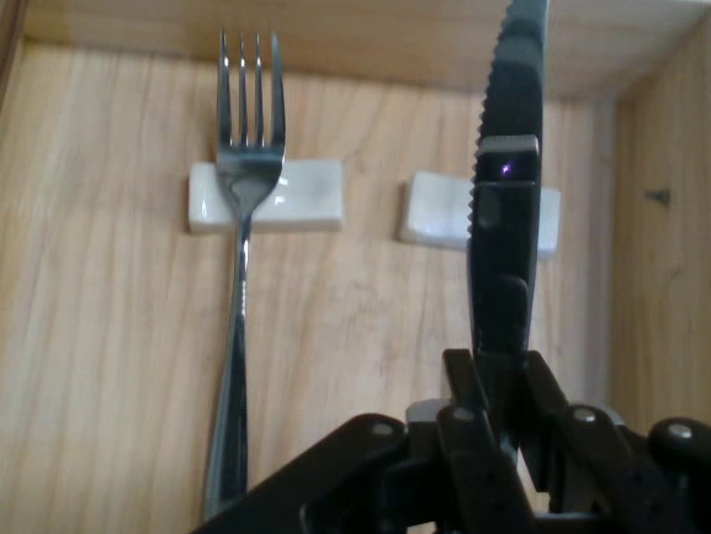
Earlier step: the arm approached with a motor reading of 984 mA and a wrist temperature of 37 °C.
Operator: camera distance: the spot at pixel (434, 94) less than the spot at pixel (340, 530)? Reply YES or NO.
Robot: NO
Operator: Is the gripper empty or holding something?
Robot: The gripper is holding a knife.
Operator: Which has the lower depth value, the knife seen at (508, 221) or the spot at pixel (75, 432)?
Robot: the knife seen at (508, 221)
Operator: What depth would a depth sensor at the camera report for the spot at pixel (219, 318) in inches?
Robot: 14.1 inches
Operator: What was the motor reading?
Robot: 984 mA
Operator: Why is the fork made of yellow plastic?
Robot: The fork isn't yellow plastic; it is shiny, silver-coloured metal.
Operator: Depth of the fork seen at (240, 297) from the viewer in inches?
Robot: 13.6 inches
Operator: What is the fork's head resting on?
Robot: The fork's head is resting on a white, glossy block.
